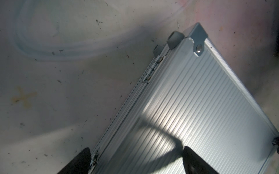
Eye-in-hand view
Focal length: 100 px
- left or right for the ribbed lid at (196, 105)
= right
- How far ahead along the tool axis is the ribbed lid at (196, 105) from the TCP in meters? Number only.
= 0.013
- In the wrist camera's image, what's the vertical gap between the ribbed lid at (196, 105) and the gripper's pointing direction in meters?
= 0.034 up
